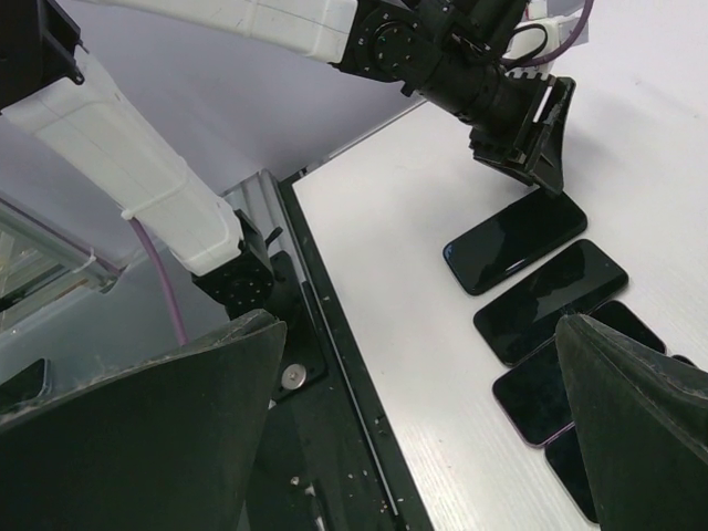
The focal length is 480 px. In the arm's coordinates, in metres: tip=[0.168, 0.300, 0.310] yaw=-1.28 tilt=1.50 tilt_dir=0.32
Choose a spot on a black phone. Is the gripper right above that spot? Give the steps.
Black phone: pixel (562, 453)
Spot straight below the gripper: (548, 494)
Offset right in the picture ≈ 0.016 m
Offset up in the picture ≈ 0.029 m
Picture right, in the arm's axes = (cos(yaw), sin(yaw)) = (cos(-1.28), sin(-1.28)) = (0.287, -0.958)
Picture up, in the arm's axes = (-sin(yaw), cos(yaw)) = (0.958, 0.287)
Move = offset right × picture right + offset up × picture up = 0.016 × (0.287, -0.958) + 0.029 × (0.958, 0.287) = (0.032, -0.007) m
New position = tip + move = (0.168, 0.300) + (0.032, -0.007) = (0.200, 0.293) m
Length of the move = √(0.032² + (-0.007)²) = 0.033 m
Lined up (within 0.02 m)? 0.033 ≥ 0.02, so no
